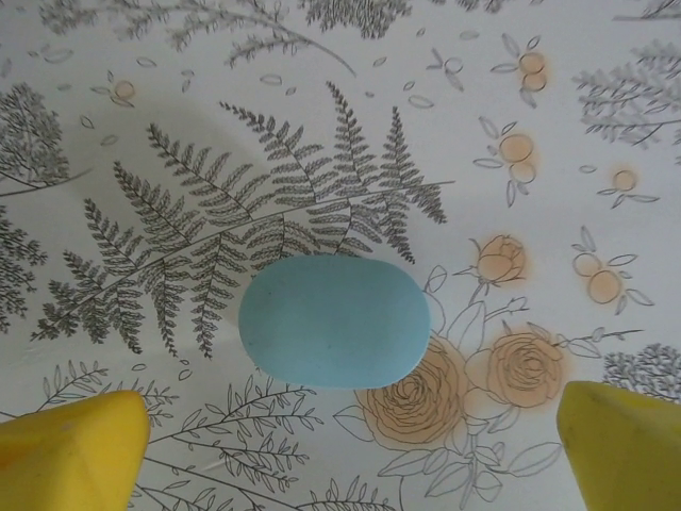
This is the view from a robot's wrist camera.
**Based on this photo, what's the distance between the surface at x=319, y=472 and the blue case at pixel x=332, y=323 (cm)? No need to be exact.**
6 centimetres

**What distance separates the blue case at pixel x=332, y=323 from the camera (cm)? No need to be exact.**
12 centimetres

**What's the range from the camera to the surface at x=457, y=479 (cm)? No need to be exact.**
14 centimetres

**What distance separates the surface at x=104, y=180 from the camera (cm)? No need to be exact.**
16 centimetres

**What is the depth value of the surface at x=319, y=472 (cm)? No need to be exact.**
14 centimetres

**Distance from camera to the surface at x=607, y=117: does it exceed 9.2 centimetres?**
yes

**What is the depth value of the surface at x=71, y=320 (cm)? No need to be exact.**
15 centimetres

